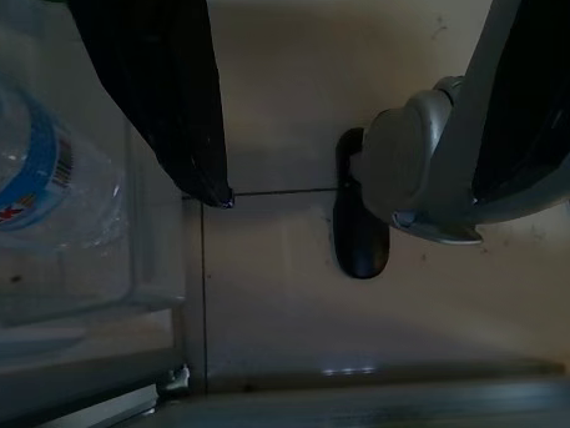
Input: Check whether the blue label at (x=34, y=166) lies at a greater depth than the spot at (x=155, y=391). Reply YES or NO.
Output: NO
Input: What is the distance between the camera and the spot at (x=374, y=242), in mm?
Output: 605 millimetres
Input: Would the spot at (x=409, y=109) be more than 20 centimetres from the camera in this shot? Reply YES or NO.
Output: YES
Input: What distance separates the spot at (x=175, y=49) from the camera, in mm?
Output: 80 millimetres
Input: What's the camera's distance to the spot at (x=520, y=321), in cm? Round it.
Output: 59 centimetres
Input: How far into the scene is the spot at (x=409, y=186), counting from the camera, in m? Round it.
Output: 0.35 metres
